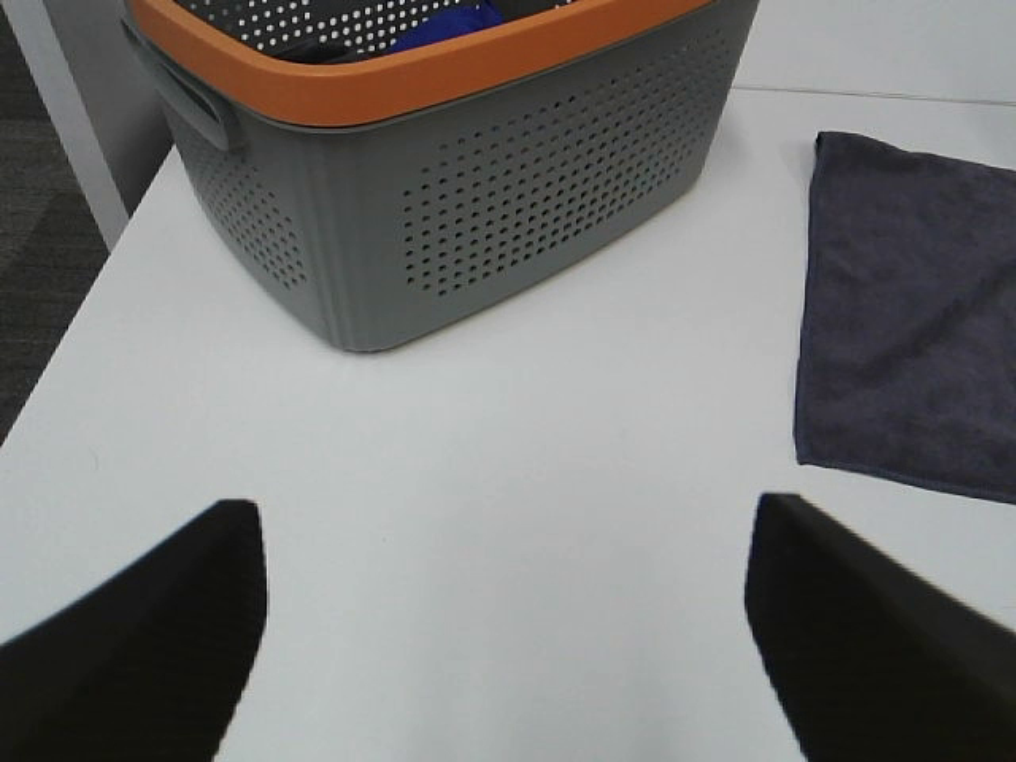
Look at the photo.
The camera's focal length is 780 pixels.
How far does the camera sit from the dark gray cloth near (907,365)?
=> 0.49 m.
